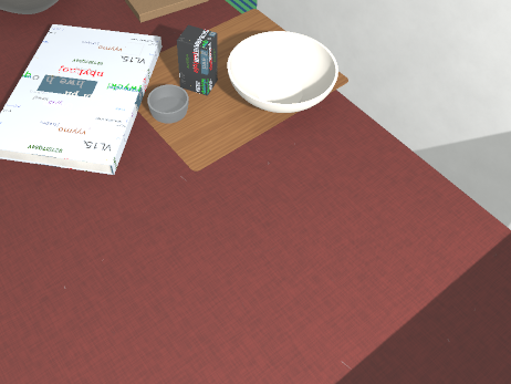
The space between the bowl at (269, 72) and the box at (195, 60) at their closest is 1.7 centimetres.
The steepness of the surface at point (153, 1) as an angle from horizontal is 0°.
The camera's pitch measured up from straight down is 35°.
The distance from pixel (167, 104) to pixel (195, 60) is 7.5 centimetres.
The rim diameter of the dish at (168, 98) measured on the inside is 5.1 centimetres.
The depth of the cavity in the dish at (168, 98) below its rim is 1.9 centimetres.
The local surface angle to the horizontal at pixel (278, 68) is 37°.
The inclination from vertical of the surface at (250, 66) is 47°.
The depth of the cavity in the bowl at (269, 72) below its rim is 4.8 centimetres.
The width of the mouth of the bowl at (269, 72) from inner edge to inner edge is 14.2 centimetres.
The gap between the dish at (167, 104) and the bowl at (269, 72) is 6.1 centimetres.
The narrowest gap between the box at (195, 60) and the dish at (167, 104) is 1.8 centimetres.
